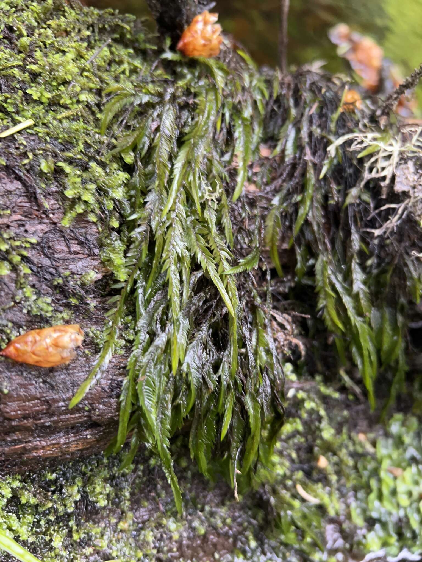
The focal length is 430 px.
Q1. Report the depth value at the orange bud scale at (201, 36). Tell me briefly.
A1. The orange bud scale at (201, 36) sits about 9.1 cm away.

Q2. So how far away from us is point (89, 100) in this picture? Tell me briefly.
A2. Maybe 8.0 cm.

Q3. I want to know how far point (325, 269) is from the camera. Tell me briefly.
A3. Looks like 9.5 cm.

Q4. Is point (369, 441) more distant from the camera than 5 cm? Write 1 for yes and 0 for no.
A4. 1

